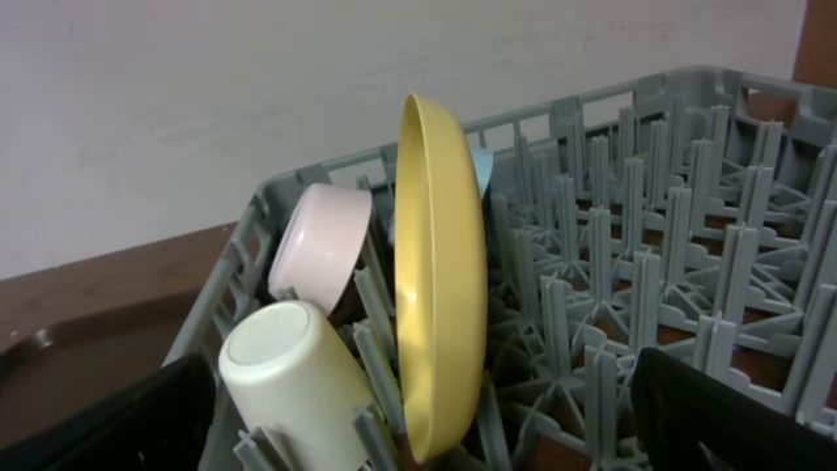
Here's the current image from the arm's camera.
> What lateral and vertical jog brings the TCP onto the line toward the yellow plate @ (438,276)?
Right by 0.3 inches, up by 0.0 inches.
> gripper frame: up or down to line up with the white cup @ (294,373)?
Down.
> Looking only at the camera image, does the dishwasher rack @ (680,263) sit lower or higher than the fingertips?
Higher.
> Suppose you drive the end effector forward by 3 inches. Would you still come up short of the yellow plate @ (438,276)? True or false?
False.
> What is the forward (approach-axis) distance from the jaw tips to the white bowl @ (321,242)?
7.9 inches.
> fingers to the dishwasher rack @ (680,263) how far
11.1 inches.
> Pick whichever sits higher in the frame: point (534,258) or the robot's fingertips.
Point (534,258).
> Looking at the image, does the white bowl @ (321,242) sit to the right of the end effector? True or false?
False.
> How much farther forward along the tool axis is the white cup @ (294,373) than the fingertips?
3.3 inches.
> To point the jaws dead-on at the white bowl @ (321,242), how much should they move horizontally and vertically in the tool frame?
Left by 2.7 inches, down by 2.4 inches.
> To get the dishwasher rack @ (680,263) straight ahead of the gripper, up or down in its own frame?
Down.
